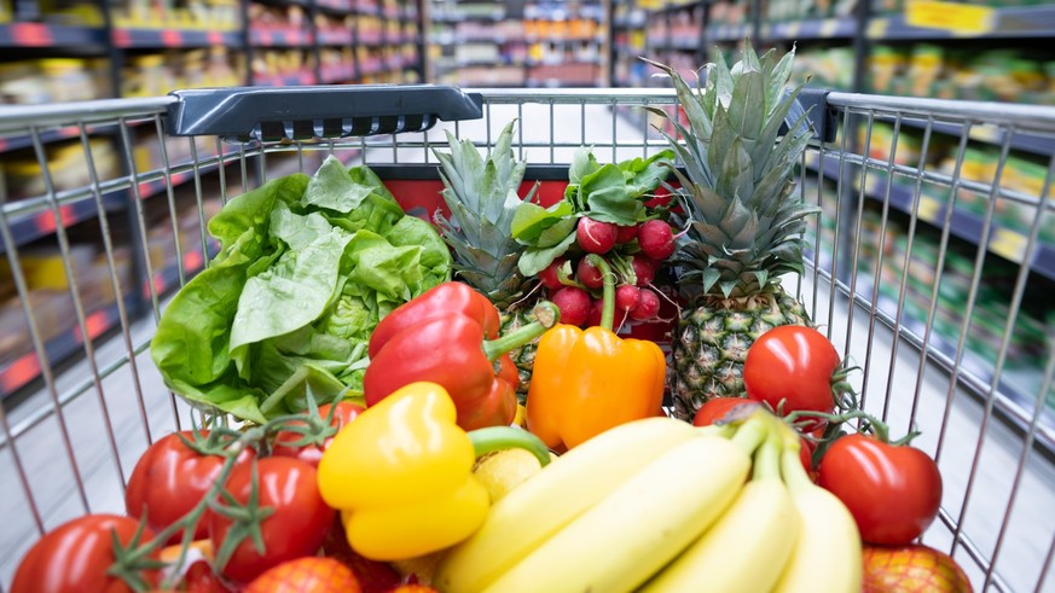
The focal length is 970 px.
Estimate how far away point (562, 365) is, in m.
0.663
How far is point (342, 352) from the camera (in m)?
0.681
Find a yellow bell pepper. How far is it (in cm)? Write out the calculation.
Position in the image: (412, 474)
Edges: (340, 510), (523, 430)
Size in pixels = sqrt((523 - 340)**2 + (510 - 430)**2) = 200 px
Real size ~ 9.8 cm
Distance = focal length * real size / size in pixels = 970 * 9.8 / 200 = 47.5 cm
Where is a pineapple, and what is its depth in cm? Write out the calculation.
Position in the image: (734, 221)
Edges: (690, 417), (748, 44)
Size in pixels = sqrt((748 - 690)**2 + (417 - 44)**2) = 377 px
Real size ~ 27.0 cm
Distance = focal length * real size / size in pixels = 970 * 27.0 / 377 = 69.5 cm
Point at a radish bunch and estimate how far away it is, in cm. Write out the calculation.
Position in the image: (603, 233)
Edges: (561, 320), (639, 157)
Size in pixels = sqrt((639 - 561)**2 + (320 - 157)**2) = 181 px
Real size ~ 13.3 cm
Distance = focal length * real size / size in pixels = 970 * 13.3 / 181 = 71.3 cm
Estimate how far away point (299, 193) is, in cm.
75.0
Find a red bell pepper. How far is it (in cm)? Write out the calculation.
Position in the image: (452, 353)
Edges: (370, 348), (551, 326)
Size in pixels = sqrt((551 - 370)**2 + (348 - 326)**2) = 182 px
Real size ~ 10.7 cm
Distance = focal length * real size / size in pixels = 970 * 10.7 / 182 = 57.0 cm
